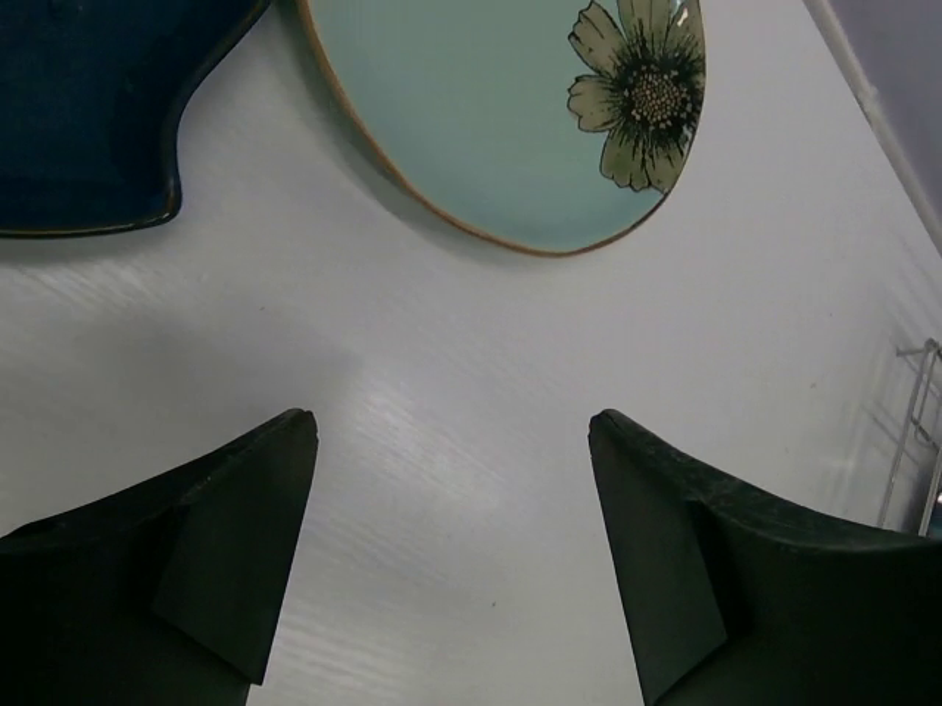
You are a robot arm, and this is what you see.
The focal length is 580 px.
**Would tapping the dark flower at (651, 97) from the right move it closer to the middle of the image?**
yes

**Looking through the wrist camera, on which side of the gripper would you find the dark flower at (651, 97): left or right?**
right

